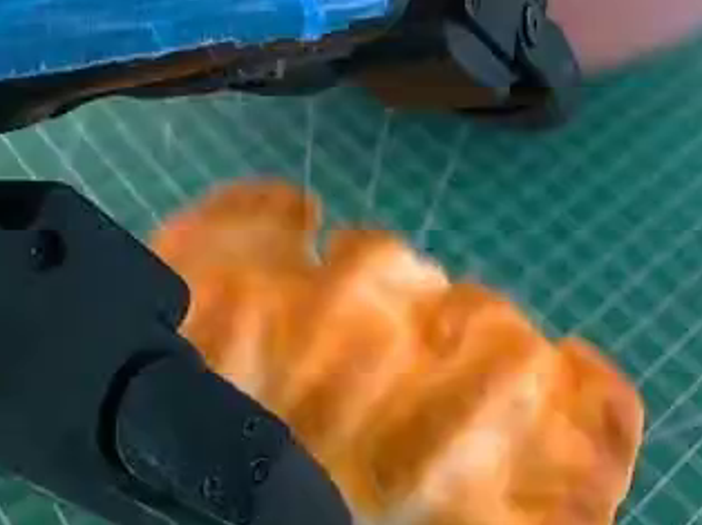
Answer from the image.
From where this photo was taken, how far away is pixel <501, 153>? About 25.3 cm
Is the camera closer to pixel <501, 264> than to pixel <604, 16>? (yes/no) No
At what distance from the camera does pixel <700, 191> appear? About 24.3 cm
